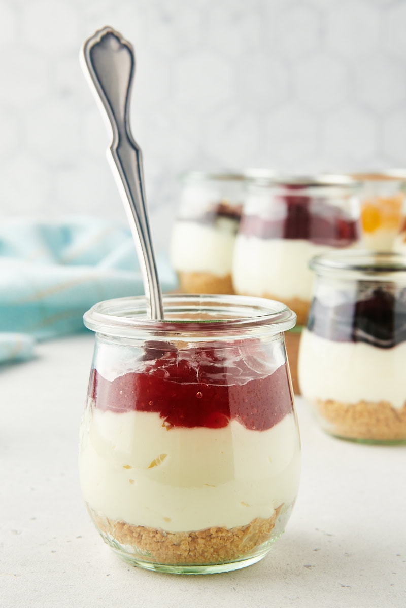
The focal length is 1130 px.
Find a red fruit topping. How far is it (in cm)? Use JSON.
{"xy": [200, 390], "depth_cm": 34.0}
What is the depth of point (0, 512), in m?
0.408
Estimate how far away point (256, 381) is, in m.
0.350
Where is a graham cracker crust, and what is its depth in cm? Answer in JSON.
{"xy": [188, 541], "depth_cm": 34.5}
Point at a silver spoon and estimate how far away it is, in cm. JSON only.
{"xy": [124, 148], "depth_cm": 37.3}
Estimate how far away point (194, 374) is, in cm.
34.1
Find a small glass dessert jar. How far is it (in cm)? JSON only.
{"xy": [191, 430], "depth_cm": 34.0}
